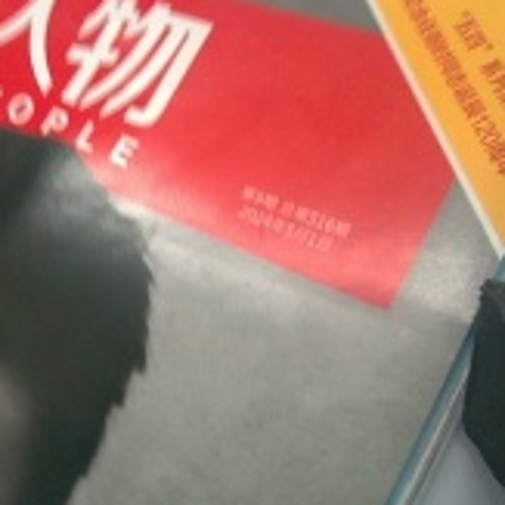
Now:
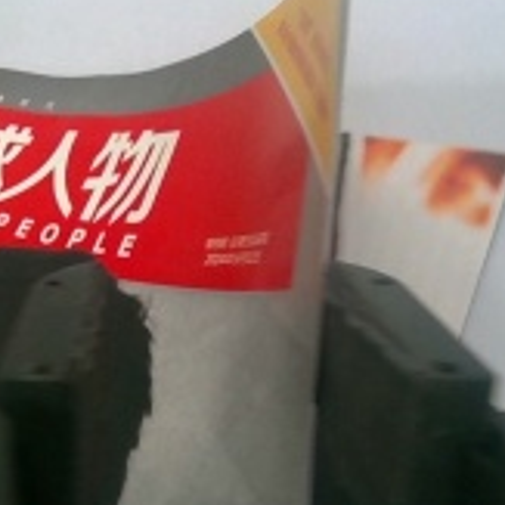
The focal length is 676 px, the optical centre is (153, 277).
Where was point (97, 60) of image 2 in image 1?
out of view
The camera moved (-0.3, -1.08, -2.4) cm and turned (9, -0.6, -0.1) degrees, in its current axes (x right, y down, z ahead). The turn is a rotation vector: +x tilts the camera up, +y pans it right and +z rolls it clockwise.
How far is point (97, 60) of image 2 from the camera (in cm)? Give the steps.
Same point in image 1: out of view, so can't triangulate
Depth ≈ 23.0 cm
